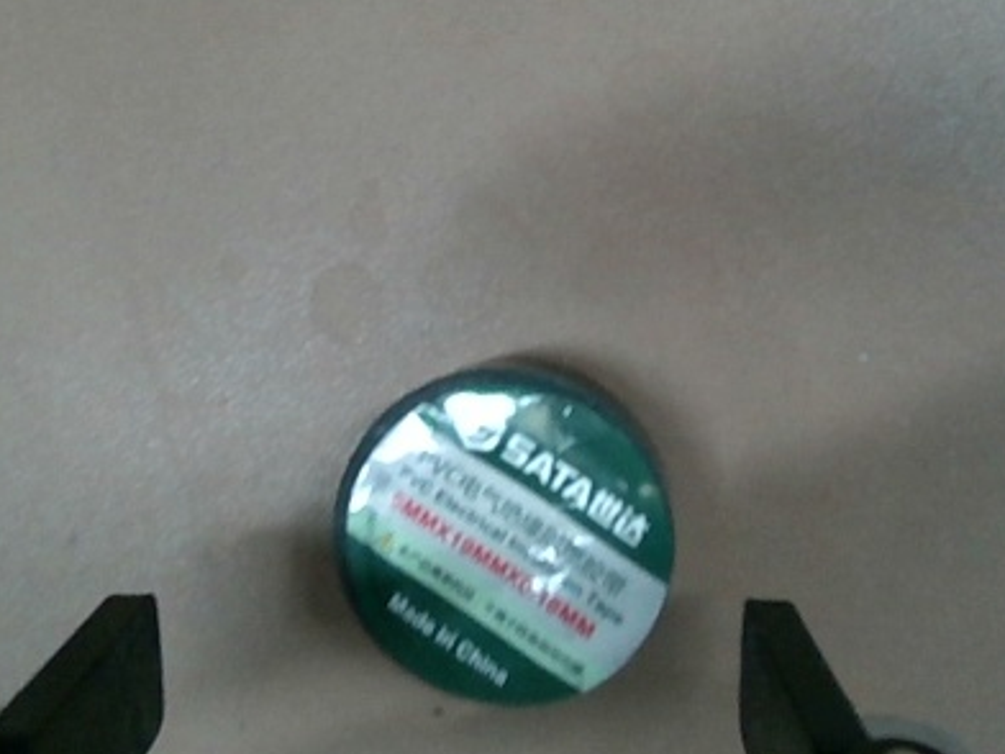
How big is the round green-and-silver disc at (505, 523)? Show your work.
True span ≈ 5.0 cm
Endpoints: (505, 365), (505, 703)
Span in the image = 703 - 365 = 338 px
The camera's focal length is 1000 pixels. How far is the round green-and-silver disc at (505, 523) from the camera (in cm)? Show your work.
Depth = focal length · true span / span in the image = 1000 · 5.0 / 338 = 14.8 cm
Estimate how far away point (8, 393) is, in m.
0.176
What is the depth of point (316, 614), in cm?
17.0
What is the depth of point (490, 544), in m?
0.145
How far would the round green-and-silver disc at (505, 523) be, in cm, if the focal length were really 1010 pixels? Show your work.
Depth = focal length · true span / span in the image = 1010 · 5.0 / 338 = 14.9 cm
